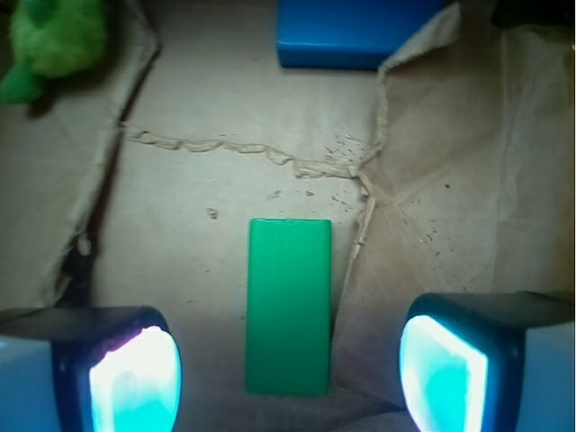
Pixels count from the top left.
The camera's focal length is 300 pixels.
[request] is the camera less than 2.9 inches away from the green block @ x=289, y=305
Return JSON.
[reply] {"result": false}
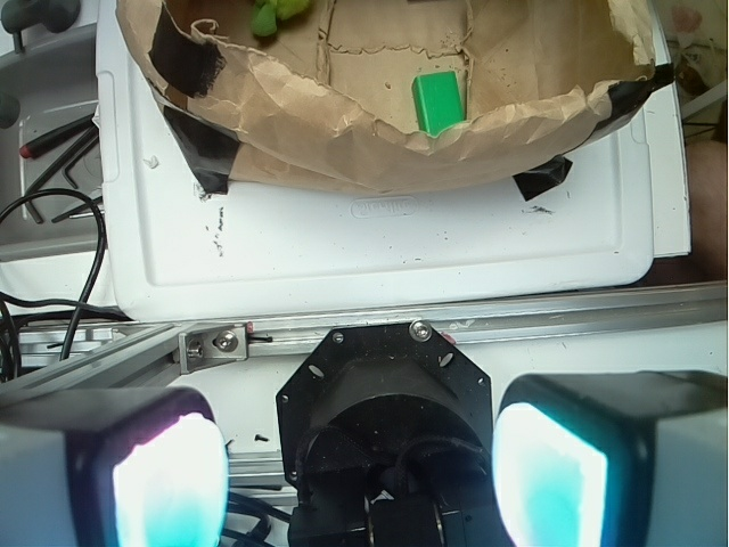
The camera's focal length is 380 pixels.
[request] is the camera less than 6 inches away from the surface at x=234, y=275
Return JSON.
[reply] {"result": false}
